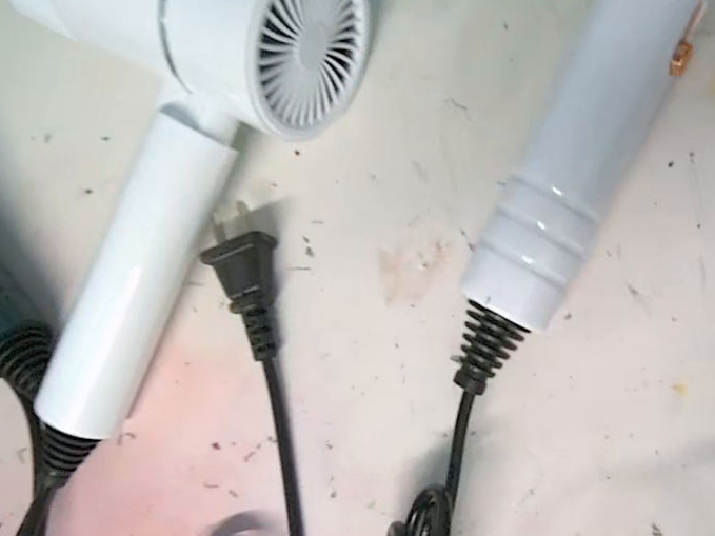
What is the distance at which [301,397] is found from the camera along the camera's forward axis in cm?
28.6

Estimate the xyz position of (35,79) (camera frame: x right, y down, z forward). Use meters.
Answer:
(-0.152, -0.082, 0.379)

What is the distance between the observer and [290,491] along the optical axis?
0.28 meters

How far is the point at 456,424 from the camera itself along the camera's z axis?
0.24 m

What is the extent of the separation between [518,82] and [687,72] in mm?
61

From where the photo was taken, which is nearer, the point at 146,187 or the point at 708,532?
the point at 708,532

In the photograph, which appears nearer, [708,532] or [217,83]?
[708,532]

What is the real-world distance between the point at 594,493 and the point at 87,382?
0.20 metres

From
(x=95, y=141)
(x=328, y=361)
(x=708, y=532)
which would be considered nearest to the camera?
(x=708, y=532)

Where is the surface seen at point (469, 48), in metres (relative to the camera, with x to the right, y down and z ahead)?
(0.046, -0.079, 0.284)

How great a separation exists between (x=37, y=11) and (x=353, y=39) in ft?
0.45

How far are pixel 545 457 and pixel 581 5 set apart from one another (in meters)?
0.16

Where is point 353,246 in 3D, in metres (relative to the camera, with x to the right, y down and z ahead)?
(0.000, -0.006, 0.289)

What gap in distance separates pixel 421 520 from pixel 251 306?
104 millimetres

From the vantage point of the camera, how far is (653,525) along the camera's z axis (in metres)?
0.22

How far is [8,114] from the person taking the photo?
38.2 centimetres

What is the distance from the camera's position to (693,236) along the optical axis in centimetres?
23.5

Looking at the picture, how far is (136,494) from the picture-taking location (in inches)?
12.21

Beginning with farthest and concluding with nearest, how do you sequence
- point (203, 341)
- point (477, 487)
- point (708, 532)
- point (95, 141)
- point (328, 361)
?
point (95, 141) → point (203, 341) → point (328, 361) → point (477, 487) → point (708, 532)

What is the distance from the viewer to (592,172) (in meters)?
0.22

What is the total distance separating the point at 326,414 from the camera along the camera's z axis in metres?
0.28

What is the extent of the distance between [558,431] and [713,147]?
4.23 inches

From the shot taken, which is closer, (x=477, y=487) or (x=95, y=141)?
(x=477, y=487)
